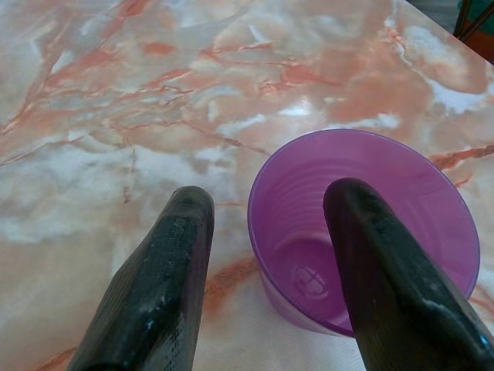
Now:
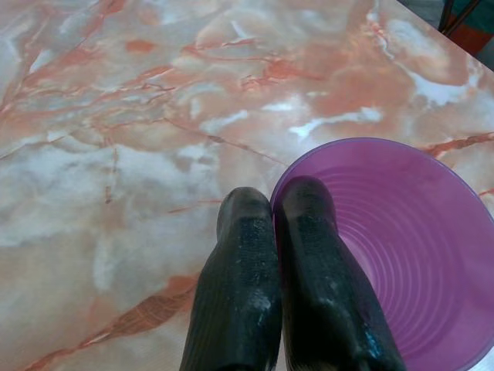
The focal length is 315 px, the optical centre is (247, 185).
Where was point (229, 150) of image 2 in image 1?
[246, 153]
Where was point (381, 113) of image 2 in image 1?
[398, 120]
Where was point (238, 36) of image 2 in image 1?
[255, 40]
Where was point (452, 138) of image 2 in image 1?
[471, 147]
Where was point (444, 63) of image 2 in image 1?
[463, 71]
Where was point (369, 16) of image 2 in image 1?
[387, 22]
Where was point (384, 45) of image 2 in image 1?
[401, 52]
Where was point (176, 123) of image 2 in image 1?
[193, 125]
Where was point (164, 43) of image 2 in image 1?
[182, 46]
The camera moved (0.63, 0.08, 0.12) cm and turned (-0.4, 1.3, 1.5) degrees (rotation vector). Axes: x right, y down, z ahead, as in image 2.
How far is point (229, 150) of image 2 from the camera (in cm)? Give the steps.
Same point in image 1: (246, 153)
Lens distortion: small
With the camera's turn undone = (246, 153) rotated by (0.4, -1.3, -1.5) degrees = (238, 151)
Parallax in x = 238 - 229 = 9 px, too small to triangulate
Depth ≈ 22.3 cm
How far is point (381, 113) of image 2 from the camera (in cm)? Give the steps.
Same point in image 1: (398, 120)
Lens distortion: small
With the camera's turn undone = (398, 120) rotated by (0.4, -1.3, -1.5) degrees = (388, 115)
Parallax in x = 388 - 381 = 7 px, too small to triangulate
Depth ≈ 24.5 cm
